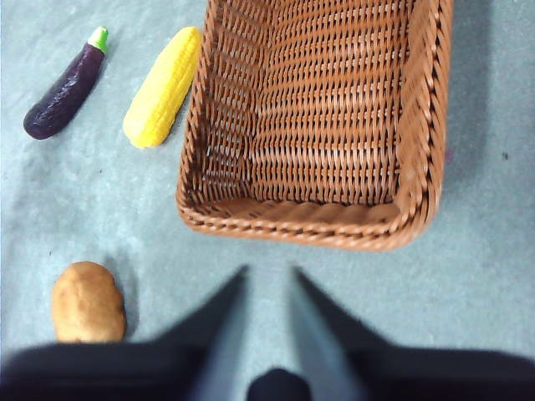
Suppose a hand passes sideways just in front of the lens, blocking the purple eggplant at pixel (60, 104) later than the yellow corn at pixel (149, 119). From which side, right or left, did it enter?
right

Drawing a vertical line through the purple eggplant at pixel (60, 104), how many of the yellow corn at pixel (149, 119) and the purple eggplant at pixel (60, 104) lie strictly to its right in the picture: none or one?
one

